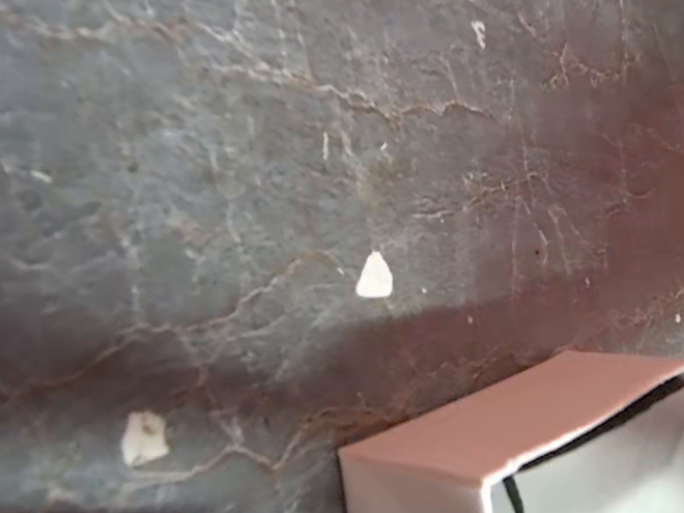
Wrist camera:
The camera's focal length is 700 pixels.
Operator: Range to pixel (x=524, y=89)?
Robot: 16.2cm
Operator: Figure out the depth difference between pixel (x=663, y=459) and the closer pixel (x=211, y=328)
Robot: 2.3cm
Operator: So how far away from us is pixel (x=32, y=197) in this picture?
Robot: 9.5cm
Operator: What's the camera depth reading for pixel (x=639, y=220)?
Robot: 19.5cm
